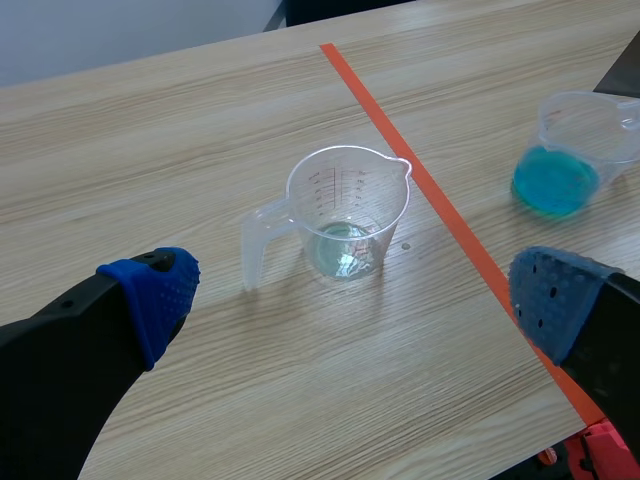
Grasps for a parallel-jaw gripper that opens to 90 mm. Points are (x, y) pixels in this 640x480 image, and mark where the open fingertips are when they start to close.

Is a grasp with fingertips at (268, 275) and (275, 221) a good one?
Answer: No

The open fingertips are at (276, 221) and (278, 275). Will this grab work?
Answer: No

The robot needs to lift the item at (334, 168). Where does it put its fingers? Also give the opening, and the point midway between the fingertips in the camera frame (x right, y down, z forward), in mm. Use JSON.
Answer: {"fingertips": [[342, 231], [342, 284]], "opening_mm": 49, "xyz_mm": [15, 7, 315]}

